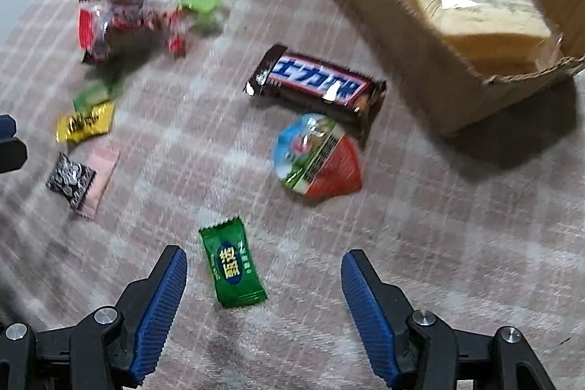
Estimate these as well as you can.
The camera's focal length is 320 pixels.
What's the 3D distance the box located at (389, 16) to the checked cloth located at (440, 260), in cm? I'd say 13.3 centimetres.
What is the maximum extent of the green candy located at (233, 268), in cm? Approximately 4.6 centimetres.
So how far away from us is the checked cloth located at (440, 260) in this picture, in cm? About 14.5 centimetres.
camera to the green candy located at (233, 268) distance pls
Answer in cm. Roughly 15.9 centimetres from the viewpoint.
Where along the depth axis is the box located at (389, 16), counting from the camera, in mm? It's about 149 millimetres away.
